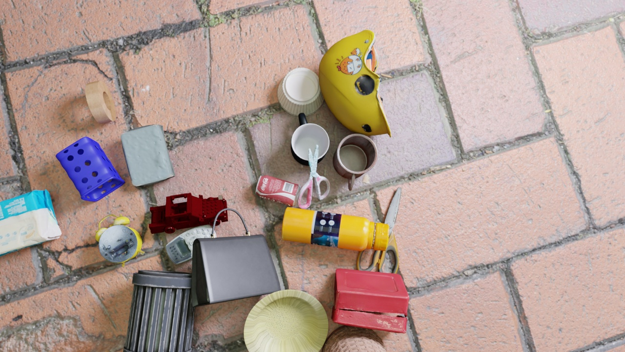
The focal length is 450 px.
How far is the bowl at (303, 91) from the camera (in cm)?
105.8
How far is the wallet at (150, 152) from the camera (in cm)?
102.5
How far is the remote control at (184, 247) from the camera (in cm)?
101.7
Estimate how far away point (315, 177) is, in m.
0.988
